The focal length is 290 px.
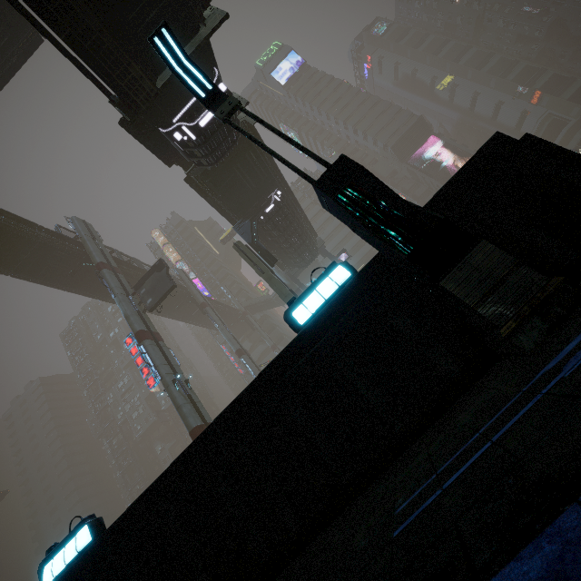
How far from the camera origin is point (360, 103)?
219 feet

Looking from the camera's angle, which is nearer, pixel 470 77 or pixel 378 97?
pixel 378 97

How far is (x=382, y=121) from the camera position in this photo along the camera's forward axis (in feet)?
208

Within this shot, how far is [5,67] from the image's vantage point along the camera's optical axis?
734 inches

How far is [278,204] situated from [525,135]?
813 inches

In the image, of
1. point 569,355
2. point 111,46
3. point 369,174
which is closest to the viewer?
point 569,355

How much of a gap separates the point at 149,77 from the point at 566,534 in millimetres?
14270

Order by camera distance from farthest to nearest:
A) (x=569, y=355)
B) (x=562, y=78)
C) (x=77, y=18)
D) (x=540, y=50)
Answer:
(x=540, y=50) > (x=562, y=78) > (x=77, y=18) > (x=569, y=355)

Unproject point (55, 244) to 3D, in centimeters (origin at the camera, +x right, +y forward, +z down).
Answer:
(-2196, 2719, -429)

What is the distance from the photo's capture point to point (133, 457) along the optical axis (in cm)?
6606

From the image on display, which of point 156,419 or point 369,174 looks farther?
point 156,419

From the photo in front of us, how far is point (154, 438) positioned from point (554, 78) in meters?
119

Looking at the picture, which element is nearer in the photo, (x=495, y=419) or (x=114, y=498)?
(x=495, y=419)

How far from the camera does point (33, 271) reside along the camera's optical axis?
27.5 meters

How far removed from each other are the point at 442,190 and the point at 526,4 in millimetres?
103840

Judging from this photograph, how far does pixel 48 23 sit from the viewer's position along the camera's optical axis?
8.30 meters

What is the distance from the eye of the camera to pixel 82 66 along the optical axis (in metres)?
10.3

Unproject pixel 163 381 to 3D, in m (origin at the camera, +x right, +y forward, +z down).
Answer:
(-9.03, 20.72, 6.51)

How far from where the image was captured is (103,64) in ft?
31.6

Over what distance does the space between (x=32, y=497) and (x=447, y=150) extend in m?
132

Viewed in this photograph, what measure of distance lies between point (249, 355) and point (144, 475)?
50.5m

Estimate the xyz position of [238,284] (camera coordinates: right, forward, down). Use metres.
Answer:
(-12.35, 68.75, -1.40)

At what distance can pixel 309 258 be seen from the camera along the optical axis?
3259cm
